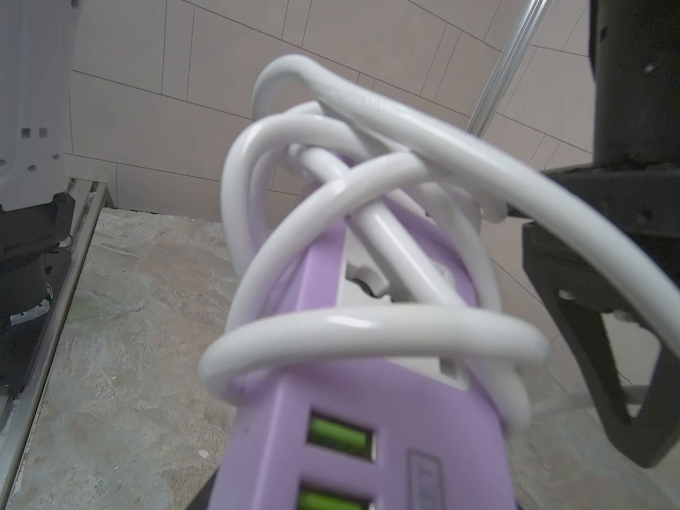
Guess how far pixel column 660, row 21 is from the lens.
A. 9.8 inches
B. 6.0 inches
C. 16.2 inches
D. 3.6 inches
D

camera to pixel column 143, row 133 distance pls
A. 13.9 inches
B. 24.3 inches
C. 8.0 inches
B

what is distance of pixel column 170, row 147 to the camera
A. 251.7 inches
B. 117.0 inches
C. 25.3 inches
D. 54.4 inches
C

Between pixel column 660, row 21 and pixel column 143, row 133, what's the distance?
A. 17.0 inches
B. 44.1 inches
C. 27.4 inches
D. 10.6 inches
C

